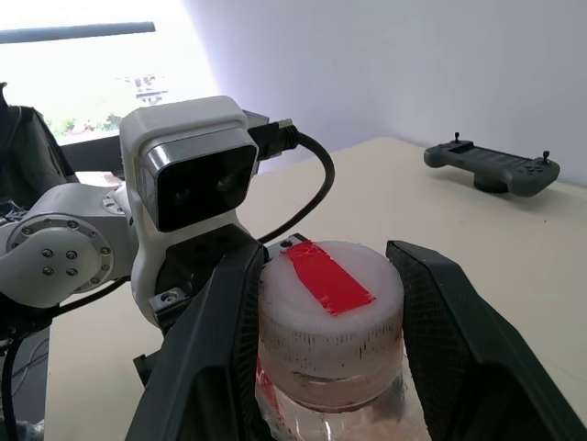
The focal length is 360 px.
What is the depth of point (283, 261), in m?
0.096
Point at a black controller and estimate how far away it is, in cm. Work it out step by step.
Pixel: (500, 172)
Edges: (425, 153), (555, 179)
Size in the image = sqrt((555 - 425)^2 + (179 - 153)^2) = 133 px
True size: about 19.4 cm
Distance = focal length * true size / size in the image = 360 * 19.4 / 133 = 52.5 cm
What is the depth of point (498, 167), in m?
0.530
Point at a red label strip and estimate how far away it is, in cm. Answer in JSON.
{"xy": [333, 287], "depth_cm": 8.5}
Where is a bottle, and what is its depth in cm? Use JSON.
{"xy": [333, 383], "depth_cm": 8.3}
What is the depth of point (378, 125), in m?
0.861
